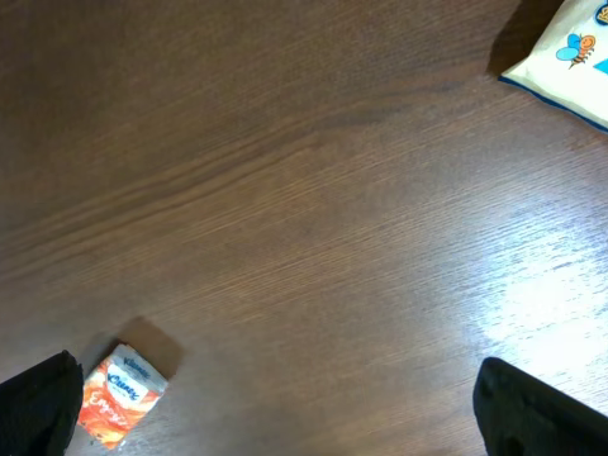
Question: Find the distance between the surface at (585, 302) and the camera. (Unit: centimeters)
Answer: 32.1 cm

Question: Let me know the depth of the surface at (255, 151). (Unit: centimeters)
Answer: 29.2 cm

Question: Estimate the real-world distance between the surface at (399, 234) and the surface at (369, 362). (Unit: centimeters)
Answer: 10.9 cm

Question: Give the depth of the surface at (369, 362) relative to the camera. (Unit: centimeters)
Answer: 33.7 cm

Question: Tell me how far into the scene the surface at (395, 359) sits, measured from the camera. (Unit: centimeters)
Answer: 33.6 cm

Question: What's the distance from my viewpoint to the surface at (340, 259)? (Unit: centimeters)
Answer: 31.3 cm

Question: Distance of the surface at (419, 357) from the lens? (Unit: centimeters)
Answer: 33.5 cm

